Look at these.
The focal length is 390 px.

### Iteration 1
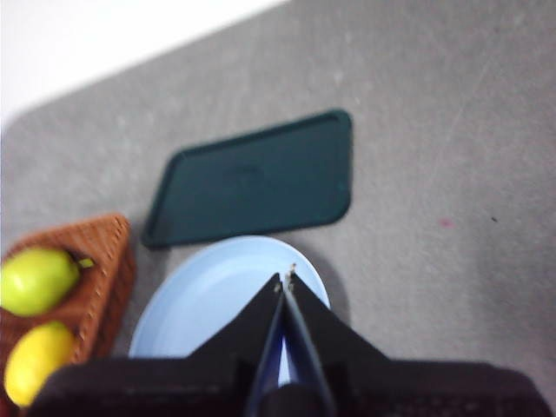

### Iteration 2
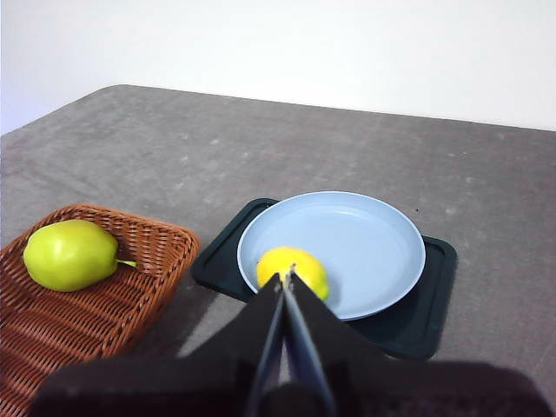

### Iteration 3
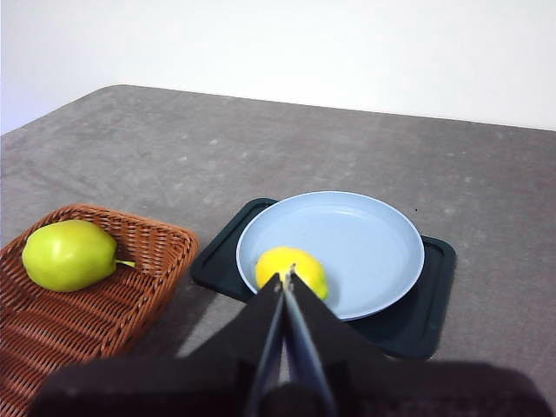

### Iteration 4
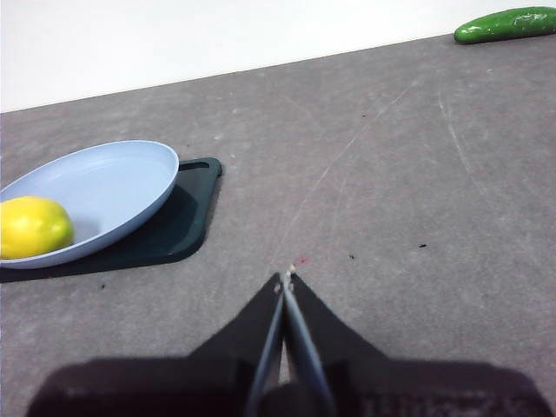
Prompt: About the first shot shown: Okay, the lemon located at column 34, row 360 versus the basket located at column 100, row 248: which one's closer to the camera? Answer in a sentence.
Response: Of the basket located at column 100, row 248 and the lemon located at column 34, row 360, the one nearer the lens is the lemon.

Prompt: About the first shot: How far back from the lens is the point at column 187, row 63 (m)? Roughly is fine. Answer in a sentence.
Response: The distance from the camera to the point at column 187, row 63 is 0.72 m.

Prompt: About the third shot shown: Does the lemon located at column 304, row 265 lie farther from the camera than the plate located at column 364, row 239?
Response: No.

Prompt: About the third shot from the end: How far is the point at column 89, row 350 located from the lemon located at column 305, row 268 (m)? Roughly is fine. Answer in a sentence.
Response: The direct distance between the point at column 89, row 350 and the lemon located at column 305, row 268 works out to 0.22 m.

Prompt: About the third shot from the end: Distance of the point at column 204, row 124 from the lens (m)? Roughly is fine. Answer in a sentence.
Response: The estimated depth of the point at column 204, row 124 from the camera is 0.78 m.

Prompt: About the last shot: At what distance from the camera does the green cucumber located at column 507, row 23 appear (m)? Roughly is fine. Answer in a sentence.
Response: The scene depth at the green cucumber located at column 507, row 23 is 0.59 m.

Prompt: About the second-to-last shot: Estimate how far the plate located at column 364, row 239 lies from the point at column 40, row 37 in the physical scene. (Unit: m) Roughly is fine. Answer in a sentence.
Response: The actual distance between the point at column 40, row 37 and the plate located at column 364, row 239 is close to 1.04 m.

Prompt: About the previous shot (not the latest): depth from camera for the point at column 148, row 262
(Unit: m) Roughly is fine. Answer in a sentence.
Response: Along the camera's viewing axis, the point at column 148, row 262 is 0.44 m out.

